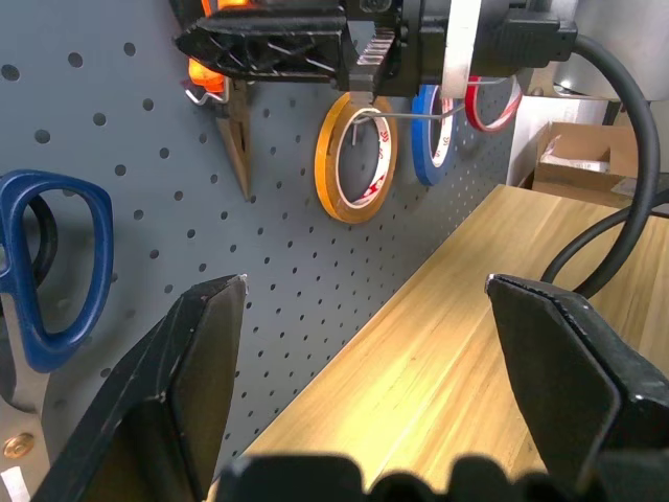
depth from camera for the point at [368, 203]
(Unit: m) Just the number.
0.348
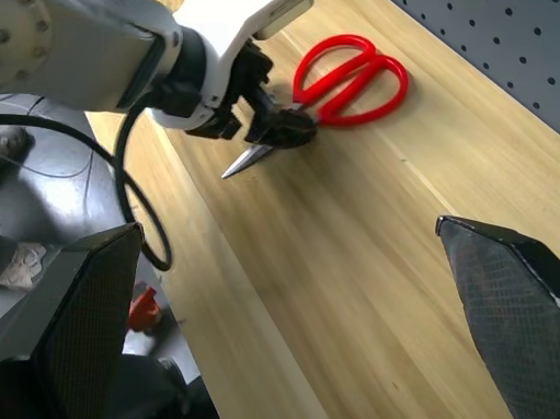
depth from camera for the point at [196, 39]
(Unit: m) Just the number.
0.236
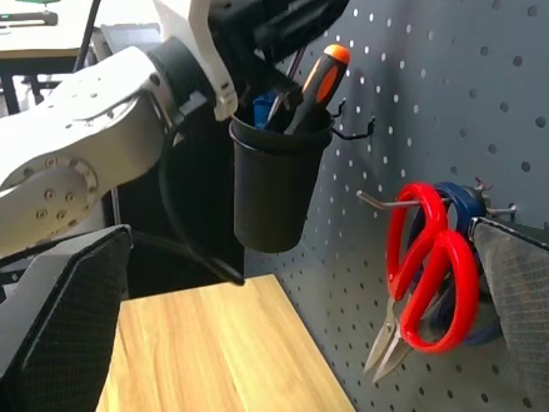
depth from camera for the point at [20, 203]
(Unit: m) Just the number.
0.241
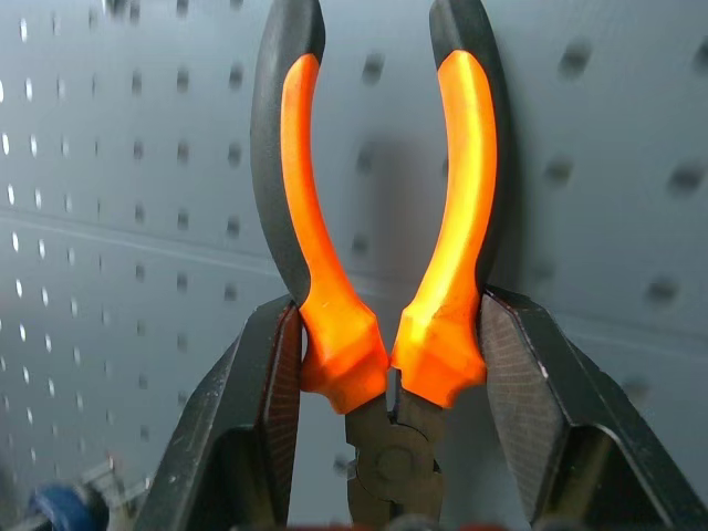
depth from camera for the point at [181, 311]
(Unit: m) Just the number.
0.163
